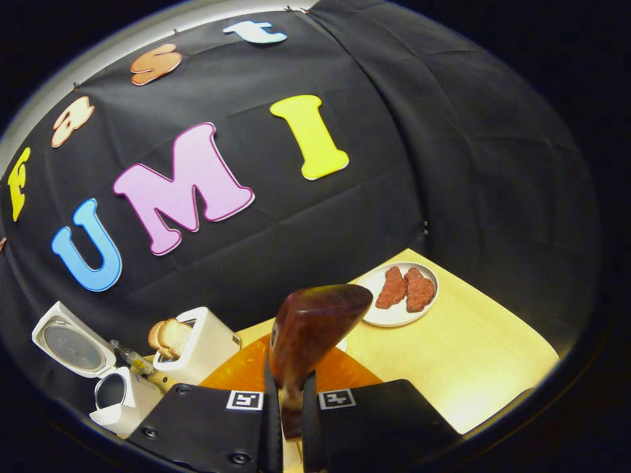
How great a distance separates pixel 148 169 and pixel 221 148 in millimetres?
231

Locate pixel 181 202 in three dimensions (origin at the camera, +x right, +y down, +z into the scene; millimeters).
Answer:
(-367, -111, 495)

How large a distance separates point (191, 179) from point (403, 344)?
2.210ft

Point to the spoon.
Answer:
[309,329]

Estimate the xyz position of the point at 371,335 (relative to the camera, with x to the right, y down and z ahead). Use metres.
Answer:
(0.121, 0.225, 0.377)

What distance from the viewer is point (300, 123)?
556 mm

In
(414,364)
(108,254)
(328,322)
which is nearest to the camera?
(328,322)

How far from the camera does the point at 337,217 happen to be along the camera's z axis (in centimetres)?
66.5

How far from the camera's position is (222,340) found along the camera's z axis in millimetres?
405

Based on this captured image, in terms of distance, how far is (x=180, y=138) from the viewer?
0.448 metres

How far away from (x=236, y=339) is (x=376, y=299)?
1.226 ft

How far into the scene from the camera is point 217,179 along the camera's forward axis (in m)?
0.517

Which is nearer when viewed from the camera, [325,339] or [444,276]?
[325,339]

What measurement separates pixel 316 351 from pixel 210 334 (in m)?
0.432

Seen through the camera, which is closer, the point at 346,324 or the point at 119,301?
the point at 346,324

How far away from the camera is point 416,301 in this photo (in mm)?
385

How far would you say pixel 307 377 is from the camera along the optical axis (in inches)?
3.02

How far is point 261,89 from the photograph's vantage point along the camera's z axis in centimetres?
49.2
